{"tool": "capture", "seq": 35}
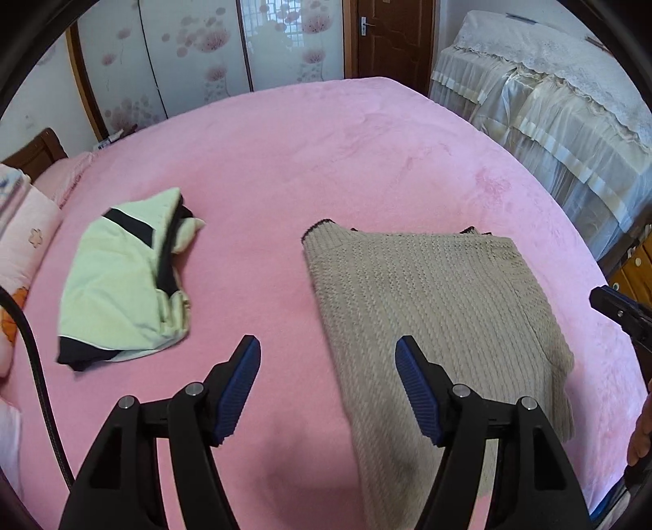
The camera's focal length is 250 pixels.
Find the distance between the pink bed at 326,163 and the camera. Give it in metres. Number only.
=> 0.461
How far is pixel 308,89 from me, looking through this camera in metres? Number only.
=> 0.879
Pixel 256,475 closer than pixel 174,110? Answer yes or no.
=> yes
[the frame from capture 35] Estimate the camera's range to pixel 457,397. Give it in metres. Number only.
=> 0.068
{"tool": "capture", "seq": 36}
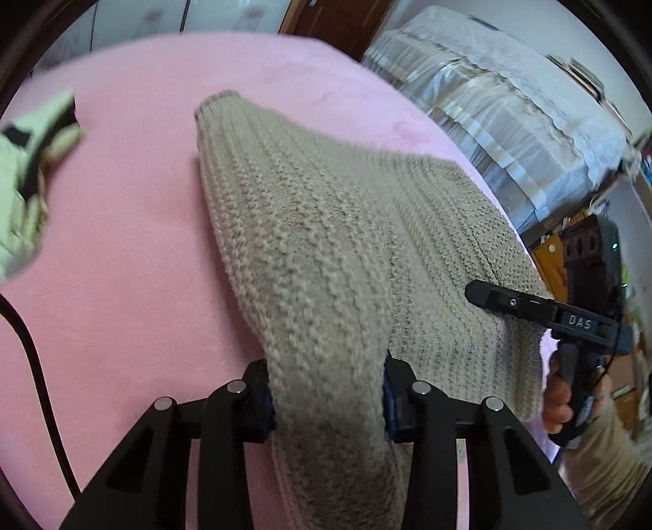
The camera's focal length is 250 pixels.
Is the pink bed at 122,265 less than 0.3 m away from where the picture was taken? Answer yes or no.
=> yes
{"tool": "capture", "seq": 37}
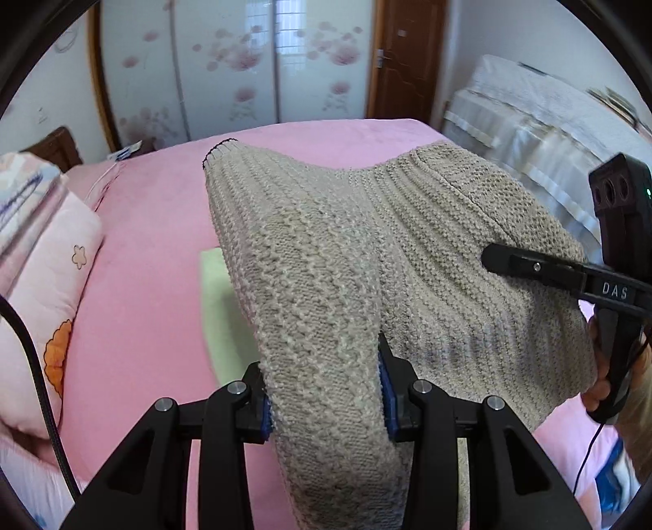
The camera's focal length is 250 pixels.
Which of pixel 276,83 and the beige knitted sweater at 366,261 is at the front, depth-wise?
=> beige knitted sweater at 366,261
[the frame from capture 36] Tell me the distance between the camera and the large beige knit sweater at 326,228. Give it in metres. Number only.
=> 0.102
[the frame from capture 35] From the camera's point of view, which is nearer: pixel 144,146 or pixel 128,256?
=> pixel 128,256
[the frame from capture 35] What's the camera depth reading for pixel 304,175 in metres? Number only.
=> 0.443
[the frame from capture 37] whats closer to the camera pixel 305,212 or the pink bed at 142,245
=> pixel 305,212
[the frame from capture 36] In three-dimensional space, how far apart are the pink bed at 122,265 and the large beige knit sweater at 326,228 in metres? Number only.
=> 0.141
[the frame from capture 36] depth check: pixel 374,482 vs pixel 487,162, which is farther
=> pixel 487,162
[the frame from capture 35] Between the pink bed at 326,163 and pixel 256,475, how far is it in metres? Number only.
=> 0.505
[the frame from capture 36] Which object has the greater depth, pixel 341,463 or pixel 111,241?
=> pixel 111,241
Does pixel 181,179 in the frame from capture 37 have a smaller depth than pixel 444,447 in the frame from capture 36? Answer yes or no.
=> no
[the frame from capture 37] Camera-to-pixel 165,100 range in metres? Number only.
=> 1.200
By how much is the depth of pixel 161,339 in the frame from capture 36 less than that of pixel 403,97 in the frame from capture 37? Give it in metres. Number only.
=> 2.021
